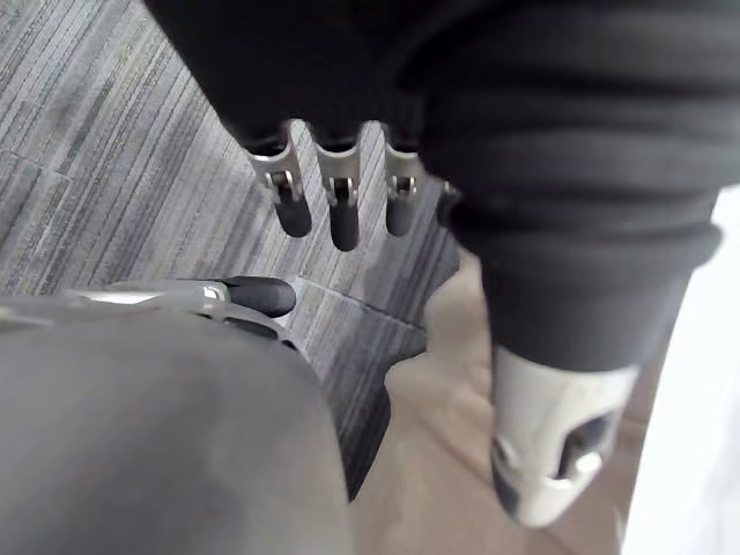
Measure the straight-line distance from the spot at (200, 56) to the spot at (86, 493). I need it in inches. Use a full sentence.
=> The actual distance between the spot at (200, 56) and the spot at (86, 493) is close to 4.0 inches.
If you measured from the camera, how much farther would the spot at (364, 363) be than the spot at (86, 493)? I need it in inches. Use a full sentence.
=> How much farther the spot at (364, 363) is than the spot at (86, 493) from the camera: 21.7 inches.
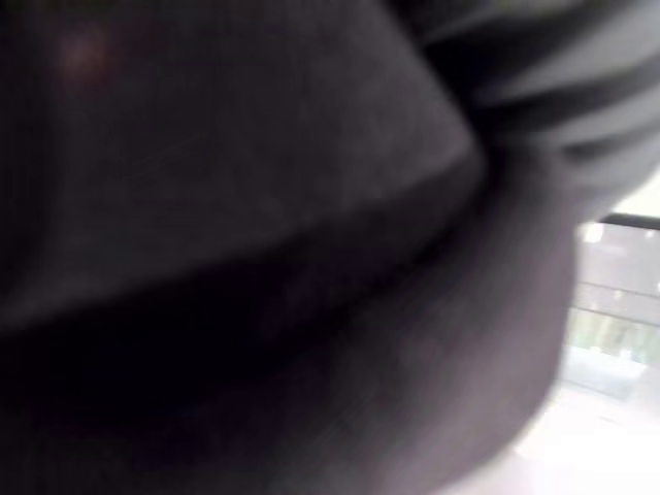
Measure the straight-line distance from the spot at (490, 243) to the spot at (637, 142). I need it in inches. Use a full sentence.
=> The actual distance between the spot at (490, 243) and the spot at (637, 142) is close to 1.3 inches.
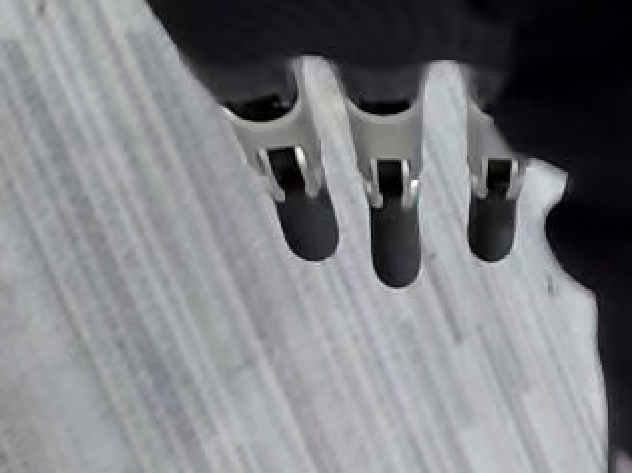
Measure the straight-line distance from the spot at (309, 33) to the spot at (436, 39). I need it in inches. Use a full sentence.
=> The actual distance between the spot at (309, 33) and the spot at (436, 39) is close to 0.6 inches.
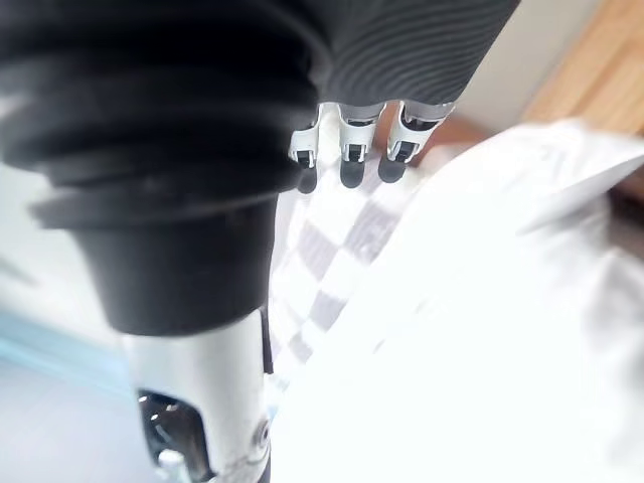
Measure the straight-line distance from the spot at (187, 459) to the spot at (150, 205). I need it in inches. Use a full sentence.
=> The actual distance between the spot at (187, 459) and the spot at (150, 205) is close to 1.9 inches.
